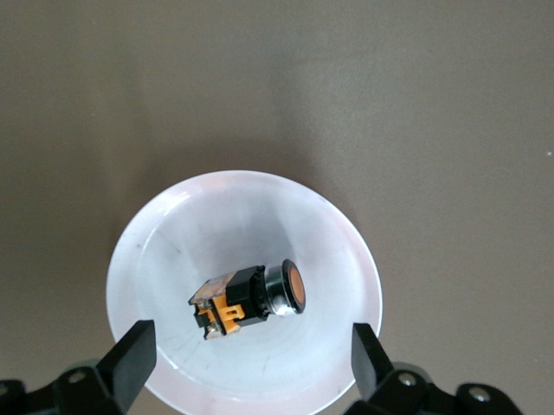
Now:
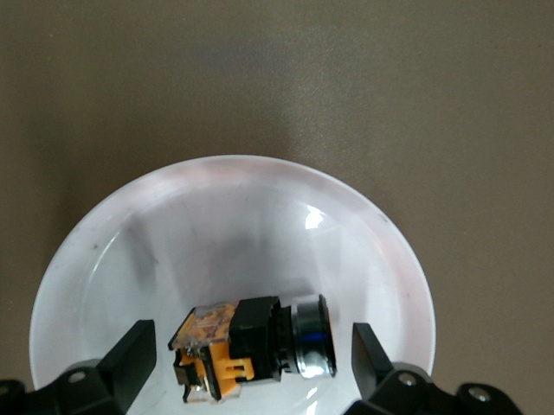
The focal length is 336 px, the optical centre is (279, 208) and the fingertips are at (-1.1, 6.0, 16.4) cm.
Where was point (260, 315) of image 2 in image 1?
[246, 277]
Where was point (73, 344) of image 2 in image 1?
[134, 313]
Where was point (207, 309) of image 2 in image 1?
[216, 280]
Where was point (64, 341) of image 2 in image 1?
[129, 311]
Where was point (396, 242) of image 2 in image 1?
[341, 218]
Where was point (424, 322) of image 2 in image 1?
[372, 272]
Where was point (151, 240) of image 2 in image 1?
[173, 237]
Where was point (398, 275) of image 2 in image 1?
[349, 241]
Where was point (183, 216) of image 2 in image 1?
[191, 218]
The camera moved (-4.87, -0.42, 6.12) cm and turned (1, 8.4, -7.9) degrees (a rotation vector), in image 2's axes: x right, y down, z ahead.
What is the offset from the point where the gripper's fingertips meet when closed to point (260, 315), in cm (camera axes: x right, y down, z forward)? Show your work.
In image 1: (246, 277)
Lens distortion: small
Corrected for the turn = (246, 277) rotated by (-1, -8.4, 7.9) degrees = (185, 276)
Shift in x = 185 - 260 = -75 px
Pixels from centre = 185 - 279 = -94 px
Depth = (focal length * move right - pixels from centre * move ahead) / shift = (336 * (-4.87) - (-94) * 6.12) / (-75) = (-1636.32 - (-575.28)) / (-75) = -1061.04 / (-75) = 14.1 cm
Right of the camera = (x - centre x) * depth / focal length = (260 - 279) * 14.1 / 336 = -0.8 cm
Down from the camera = (y - centre y) * depth / focal length = (315 - 208) * 14.1 / 336 = 4.5 cm
Offset = (right, down, depth) - fingertips = (-0.8, 4.5, 14.1) - (-1.1, 6.0, 16.4) = (0.3, -1.5, -2.3) cm
Would closing now pinch that exact spot? maybe
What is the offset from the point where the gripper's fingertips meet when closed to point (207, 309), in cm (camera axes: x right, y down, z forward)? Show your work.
In image 1: (216, 280)
Lens distortion: small
Corrected for the turn = (216, 280) rotated by (-1, -8.4, 7.9) degrees = (153, 276)
Shift in x = 153 - 207 = -54 px
Pixels from centre = 153 - 279 = -126 px
Depth = (focal length * move right - pixels from centre * move ahead) / shift = (336 * (-4.87) - (-126) * 6.12) / (-54) = (-1636.32 - (-771.12)) / (-54) = -865.2 / (-54) = 16.0 cm
Right of the camera = (x - centre x) * depth / focal length = (207 - 279) * 16.0 / 336 = -3.4 cm
Down from the camera = (y - centre y) * depth / focal length = (309 - 208) * 16.0 / 336 = 4.8 cm
Offset = (right, down, depth) - fingertips = (-3.4, 4.8, 16.0) - (-1.1, 6.0, 16.4) = (-2.3, -1.2, -0.4) cm
Would closing now pinch that exact spot? maybe
